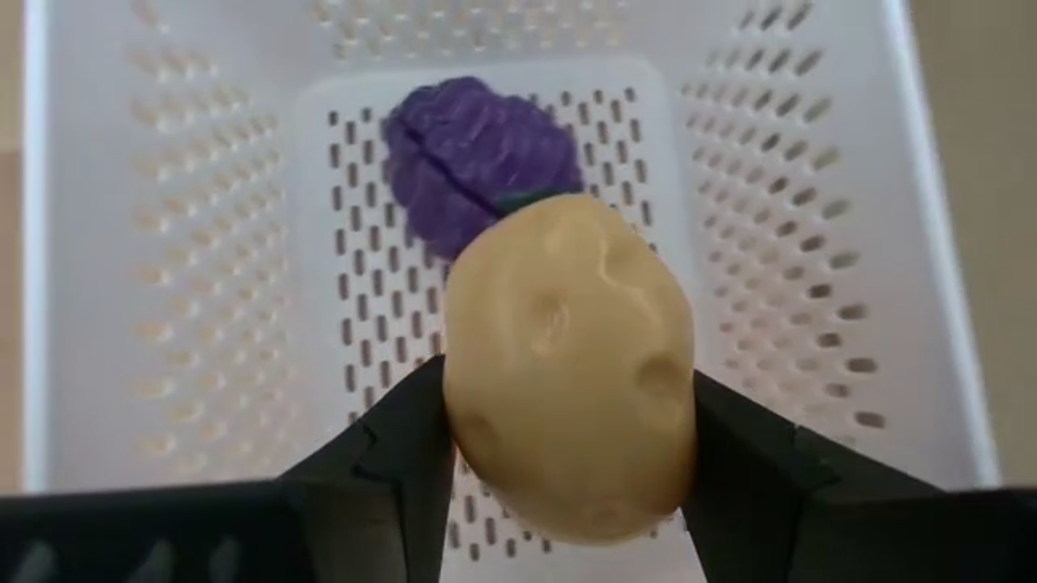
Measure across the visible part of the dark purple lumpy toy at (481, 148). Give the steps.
True span: about 4.6 cm
Edge pixels: (394, 196), (549, 112)
Apparent span = sqrt((549 - 394)^2 + (196 - 112)^2) = 176 px
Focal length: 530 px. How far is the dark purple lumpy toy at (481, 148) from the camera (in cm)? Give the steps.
Distance from the camera = focal length * true span / apparent span = 530 * 4.6 / 176 = 13.9 cm
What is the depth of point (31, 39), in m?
0.08
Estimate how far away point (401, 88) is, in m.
0.17
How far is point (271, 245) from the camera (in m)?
0.14
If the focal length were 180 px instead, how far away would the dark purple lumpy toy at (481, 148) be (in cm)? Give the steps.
Distance from the camera = focal length * true span / apparent span = 180 * 4.6 / 176 = 4.7 cm
